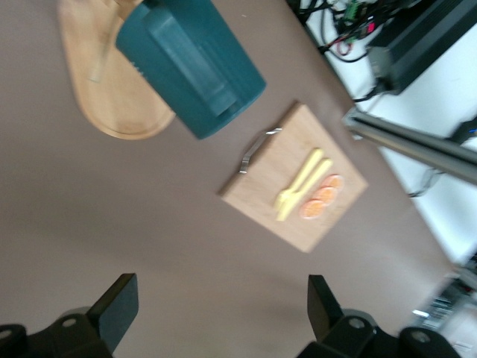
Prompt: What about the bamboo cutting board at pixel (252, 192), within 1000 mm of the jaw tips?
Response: yes

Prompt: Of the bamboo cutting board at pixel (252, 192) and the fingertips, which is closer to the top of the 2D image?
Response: the bamboo cutting board at pixel (252, 192)

